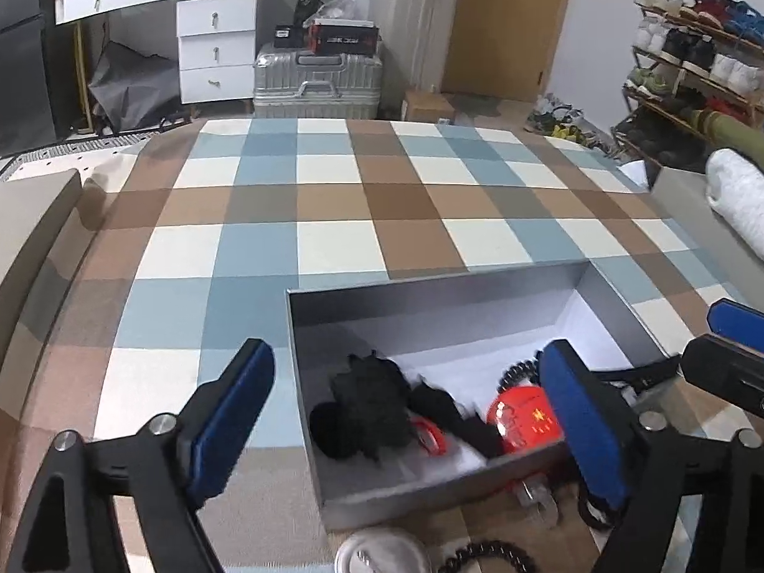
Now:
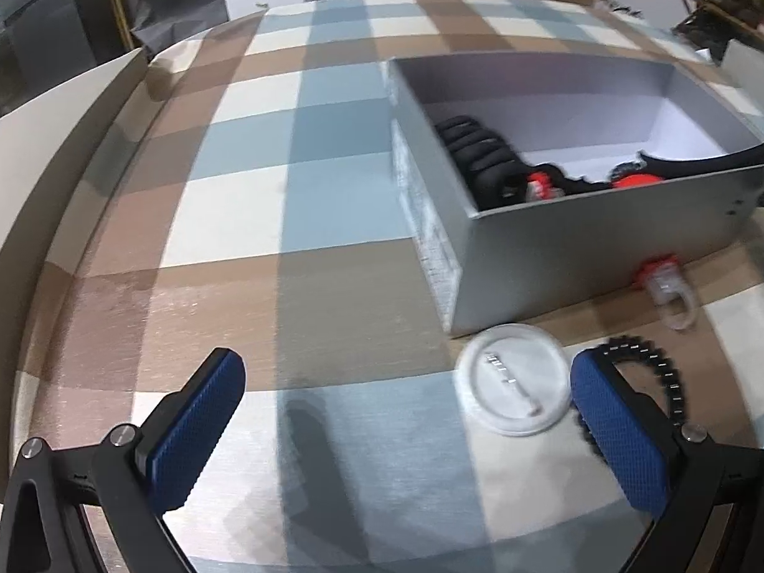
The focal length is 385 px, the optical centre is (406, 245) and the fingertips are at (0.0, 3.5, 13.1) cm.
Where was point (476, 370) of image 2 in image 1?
[350, 563]
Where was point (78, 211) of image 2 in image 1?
[18, 354]
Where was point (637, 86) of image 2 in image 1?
[546, 284]
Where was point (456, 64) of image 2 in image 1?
[354, 296]
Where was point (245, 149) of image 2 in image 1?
[163, 321]
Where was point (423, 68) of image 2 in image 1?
[317, 294]
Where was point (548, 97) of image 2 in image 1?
[449, 309]
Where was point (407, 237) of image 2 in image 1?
[298, 445]
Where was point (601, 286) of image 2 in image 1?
[470, 495]
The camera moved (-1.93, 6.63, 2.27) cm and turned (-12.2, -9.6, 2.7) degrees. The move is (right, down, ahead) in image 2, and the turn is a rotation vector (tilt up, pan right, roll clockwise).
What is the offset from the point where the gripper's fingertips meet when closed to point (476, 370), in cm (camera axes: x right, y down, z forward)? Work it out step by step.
Same point in image 1: (350, 563)
Lens distortion: too large to triangulate
Estimated depth ≈ 12.8 cm
Right of the camera ≈ 2.5 cm
Down from the camera ≈ 4.4 cm
From the fingertips = (right, down, depth) - fingertips = (2.5, 4.4, 12.8) - (0.0, 3.5, 13.1) = (2.5, 0.9, -0.3) cm
Is that point where the fingertips would close? maybe
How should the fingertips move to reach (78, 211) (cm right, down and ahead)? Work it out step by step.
Same point in image 1: (18, 354)
Lens distortion: too large to triangulate
Estimated depth ≈ 16.6 cm
Right of the camera ≈ -19.6 cm
Down from the camera ≈ -2.0 cm
From the fingertips = (right, down, depth) - fingertips = (-19.6, -2.0, 16.6) - (0.0, 3.5, 13.1) = (-19.6, -5.5, 3.5) cm
Is that point where the fingertips would close? no
